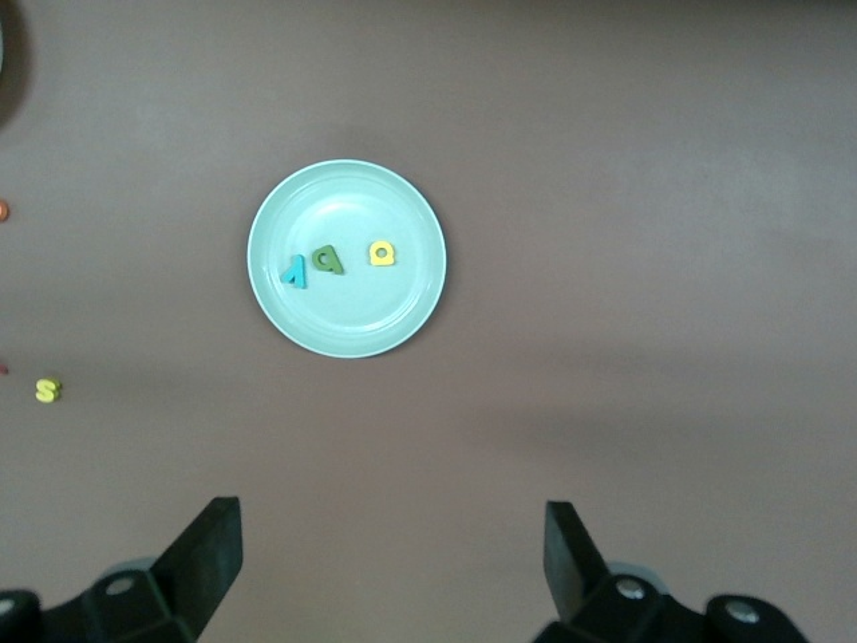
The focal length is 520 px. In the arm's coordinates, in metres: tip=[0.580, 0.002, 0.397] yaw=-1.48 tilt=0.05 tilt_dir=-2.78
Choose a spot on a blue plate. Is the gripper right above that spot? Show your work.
Blue plate: pixel (350, 206)
Spot straight below the gripper: (413, 321)
Offset right in the picture ≈ -0.063 m
Offset up in the picture ≈ 0.118 m
Picture right, in the arm's axes = (cos(yaw), sin(yaw)) = (cos(-1.48), sin(-1.48)) = (0.091, -0.996)
Picture up, in the arm's axes = (-sin(yaw), cos(yaw)) = (0.996, 0.091)
Move = offset right × picture right + offset up × picture up = -0.063 × (0.091, -0.996) + 0.118 × (0.996, 0.091) = (0.112, 0.073) m
Goal = tip + move = (0.580, 0.002) + (0.112, 0.073) = (0.692, 0.075) m
Length of the move = √(0.112² + 0.073²) = 0.134 m
Lined up (within 0.02 m)? 0.134 ≥ 0.02, so no
